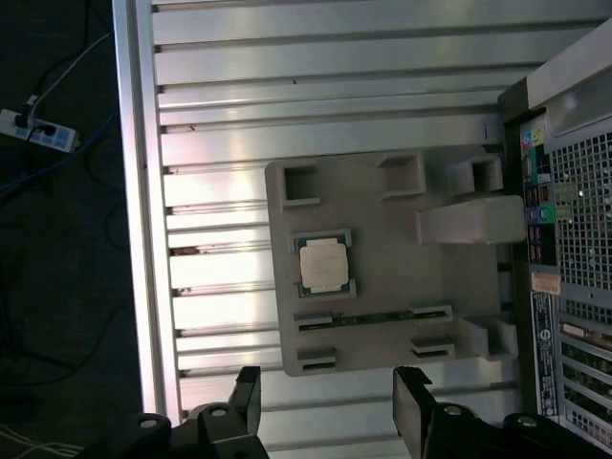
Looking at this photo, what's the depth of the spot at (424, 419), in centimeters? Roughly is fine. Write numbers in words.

twelve centimetres

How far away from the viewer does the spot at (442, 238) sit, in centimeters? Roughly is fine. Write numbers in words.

thirty-one centimetres

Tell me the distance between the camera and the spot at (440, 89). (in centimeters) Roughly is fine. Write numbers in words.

thirty-seven centimetres

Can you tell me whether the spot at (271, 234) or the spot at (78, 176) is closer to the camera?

the spot at (271, 234)

